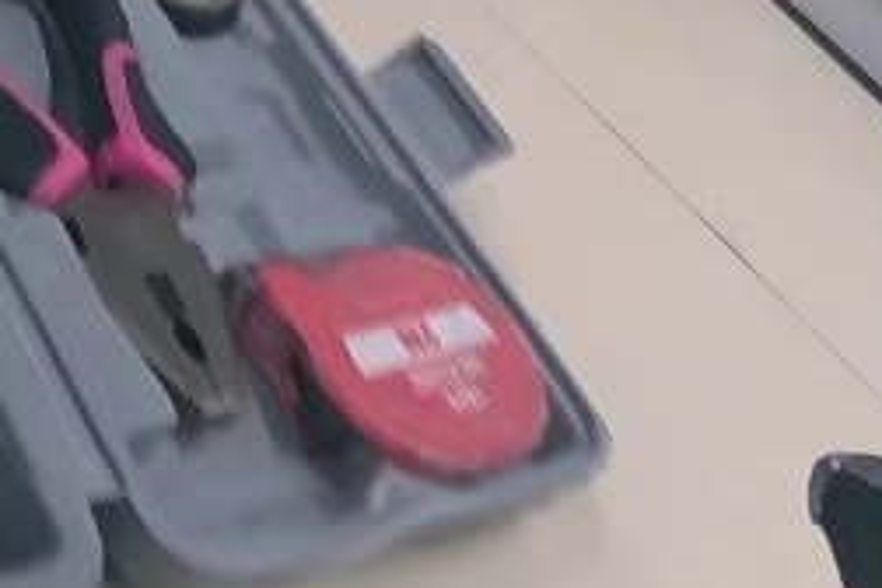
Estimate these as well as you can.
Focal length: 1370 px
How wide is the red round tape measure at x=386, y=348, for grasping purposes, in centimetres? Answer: 6
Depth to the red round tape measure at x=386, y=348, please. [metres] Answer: 0.27
